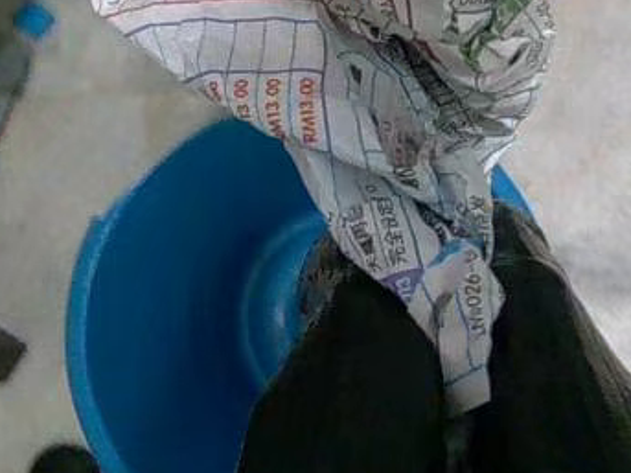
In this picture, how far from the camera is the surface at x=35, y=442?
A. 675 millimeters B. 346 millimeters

A. 675 millimeters

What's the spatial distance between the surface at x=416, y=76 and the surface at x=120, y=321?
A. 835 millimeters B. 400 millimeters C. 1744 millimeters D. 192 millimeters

B. 400 millimeters

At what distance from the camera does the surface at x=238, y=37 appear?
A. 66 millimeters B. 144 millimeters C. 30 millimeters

A. 66 millimeters

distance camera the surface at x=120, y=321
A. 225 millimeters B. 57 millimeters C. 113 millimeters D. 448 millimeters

D. 448 millimeters

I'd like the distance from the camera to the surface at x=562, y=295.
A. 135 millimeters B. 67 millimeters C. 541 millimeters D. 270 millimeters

B. 67 millimeters

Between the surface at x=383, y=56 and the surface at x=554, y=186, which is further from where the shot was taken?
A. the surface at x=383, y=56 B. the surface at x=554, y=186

B. the surface at x=554, y=186

